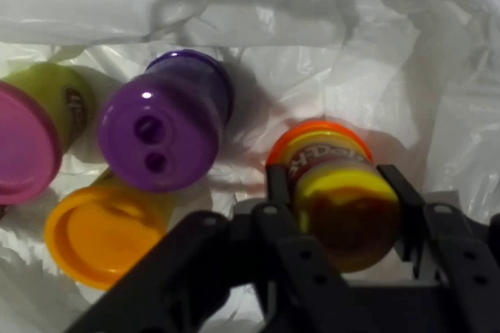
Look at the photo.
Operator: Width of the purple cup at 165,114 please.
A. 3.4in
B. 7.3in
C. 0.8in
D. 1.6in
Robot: D
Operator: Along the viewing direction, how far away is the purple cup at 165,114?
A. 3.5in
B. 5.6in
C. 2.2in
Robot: B
